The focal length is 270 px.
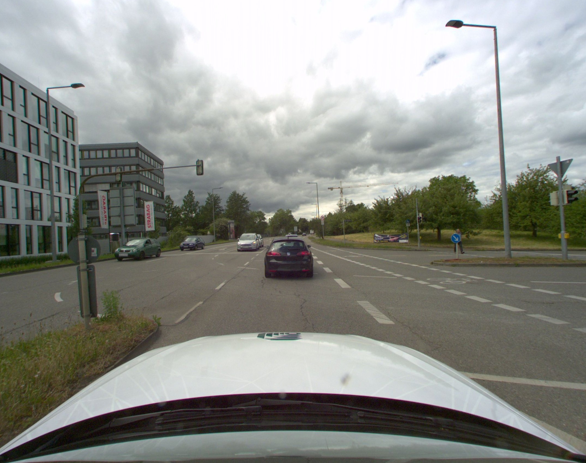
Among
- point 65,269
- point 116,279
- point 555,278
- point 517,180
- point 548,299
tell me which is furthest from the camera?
point 517,180

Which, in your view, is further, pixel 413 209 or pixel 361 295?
pixel 413 209

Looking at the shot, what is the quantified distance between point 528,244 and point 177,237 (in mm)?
45871

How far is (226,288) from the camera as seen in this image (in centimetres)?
762

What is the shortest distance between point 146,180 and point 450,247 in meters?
55.1

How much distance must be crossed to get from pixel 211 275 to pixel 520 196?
38.4 m

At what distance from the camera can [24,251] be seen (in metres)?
24.6

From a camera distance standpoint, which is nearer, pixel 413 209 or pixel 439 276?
pixel 439 276

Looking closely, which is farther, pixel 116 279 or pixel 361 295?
pixel 116 279

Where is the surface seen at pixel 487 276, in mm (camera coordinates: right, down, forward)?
(6236, 1447, 9023)

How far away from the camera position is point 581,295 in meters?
6.43

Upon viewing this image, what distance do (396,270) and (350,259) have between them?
4987 millimetres

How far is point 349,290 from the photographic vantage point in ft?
23.7

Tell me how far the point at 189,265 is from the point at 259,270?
4789 mm

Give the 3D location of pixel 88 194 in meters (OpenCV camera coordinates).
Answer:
(-40.39, -7.21, 49.76)

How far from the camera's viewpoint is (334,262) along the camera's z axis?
14.4 m

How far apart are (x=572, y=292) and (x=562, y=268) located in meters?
5.04

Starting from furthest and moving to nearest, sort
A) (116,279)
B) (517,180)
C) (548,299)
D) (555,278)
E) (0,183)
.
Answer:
(517,180), (0,183), (116,279), (555,278), (548,299)

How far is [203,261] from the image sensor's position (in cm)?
1594

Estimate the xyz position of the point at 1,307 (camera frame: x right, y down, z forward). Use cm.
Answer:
(-699, 179, 589)

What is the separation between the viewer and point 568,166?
12.0m

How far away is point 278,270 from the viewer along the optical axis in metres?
8.51

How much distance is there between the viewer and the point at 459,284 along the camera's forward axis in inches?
307
